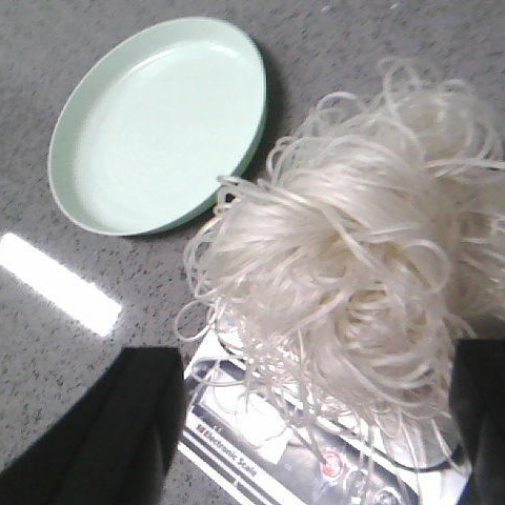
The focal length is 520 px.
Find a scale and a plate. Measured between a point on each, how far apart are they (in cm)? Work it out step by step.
Scale: pixel (244, 447), depth: about 26.2 cm
Plate: pixel (163, 118), depth: about 39.9 cm
Offset in the image plane: about 21.3 cm
Depth offset = 39.9 - 26.2 = 13.7 cm
Total distance = sqrt(offset in the image plane^2 + depth offset^2) = sqrt(21.3^2 + 13.7^2) = 25.3 cm
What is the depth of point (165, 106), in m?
0.402
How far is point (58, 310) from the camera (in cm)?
36.7
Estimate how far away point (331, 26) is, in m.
0.376
